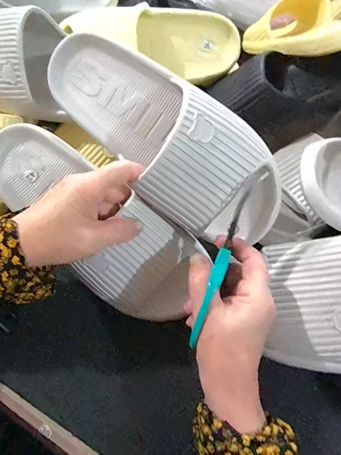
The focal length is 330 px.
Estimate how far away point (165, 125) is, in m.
0.263
